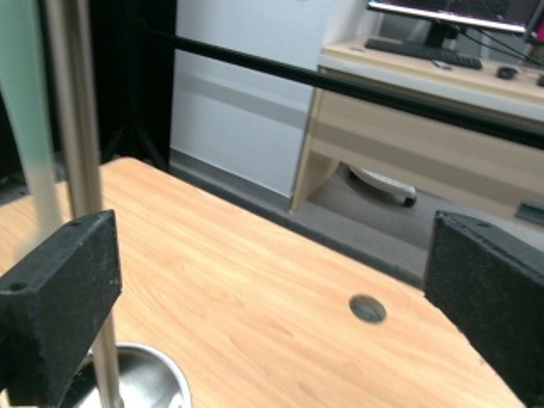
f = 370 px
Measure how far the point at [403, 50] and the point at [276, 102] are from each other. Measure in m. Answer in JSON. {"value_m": 0.52}
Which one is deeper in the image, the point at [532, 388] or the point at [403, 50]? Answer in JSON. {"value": "point at [403, 50]"}
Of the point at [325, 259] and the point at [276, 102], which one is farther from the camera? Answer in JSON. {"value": "point at [276, 102]"}
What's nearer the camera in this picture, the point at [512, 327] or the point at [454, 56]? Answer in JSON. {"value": "point at [512, 327]"}
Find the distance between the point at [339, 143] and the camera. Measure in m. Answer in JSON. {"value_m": 1.54}
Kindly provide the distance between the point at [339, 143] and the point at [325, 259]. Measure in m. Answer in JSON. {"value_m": 1.04}
